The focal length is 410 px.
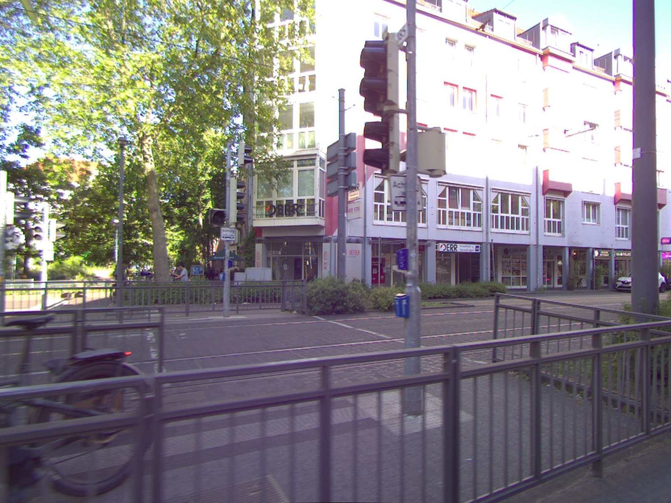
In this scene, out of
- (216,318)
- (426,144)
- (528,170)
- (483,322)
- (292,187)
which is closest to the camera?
(426,144)

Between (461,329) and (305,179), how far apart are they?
13588mm

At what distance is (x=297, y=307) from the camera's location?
1225 centimetres

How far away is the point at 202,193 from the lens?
39202 millimetres

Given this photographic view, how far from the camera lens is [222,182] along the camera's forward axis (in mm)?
39272

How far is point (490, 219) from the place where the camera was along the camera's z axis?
26.1 m

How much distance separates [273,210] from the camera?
21.0m

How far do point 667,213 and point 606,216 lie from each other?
9.12 metres

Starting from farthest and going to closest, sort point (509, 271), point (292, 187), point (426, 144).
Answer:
point (509, 271) → point (292, 187) → point (426, 144)

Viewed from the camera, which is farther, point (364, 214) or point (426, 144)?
point (364, 214)

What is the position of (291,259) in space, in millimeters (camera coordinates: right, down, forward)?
(-3377, 595, 31724)

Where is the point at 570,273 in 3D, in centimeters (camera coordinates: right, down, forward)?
(1651, 145, 2875)

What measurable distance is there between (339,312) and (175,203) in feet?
103

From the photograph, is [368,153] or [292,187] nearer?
[368,153]

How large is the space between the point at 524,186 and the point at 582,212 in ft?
22.2

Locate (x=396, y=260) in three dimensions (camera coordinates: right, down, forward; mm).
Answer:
(4597, 684, 30894)

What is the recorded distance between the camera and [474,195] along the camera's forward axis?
25657 mm

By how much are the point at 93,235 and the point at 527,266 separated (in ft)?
99.8

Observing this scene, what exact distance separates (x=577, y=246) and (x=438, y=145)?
35.0 meters

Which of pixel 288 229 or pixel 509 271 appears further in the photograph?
pixel 509 271

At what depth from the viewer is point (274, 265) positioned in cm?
2678

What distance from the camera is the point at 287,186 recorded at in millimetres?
20884

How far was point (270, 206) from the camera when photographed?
21.4 m
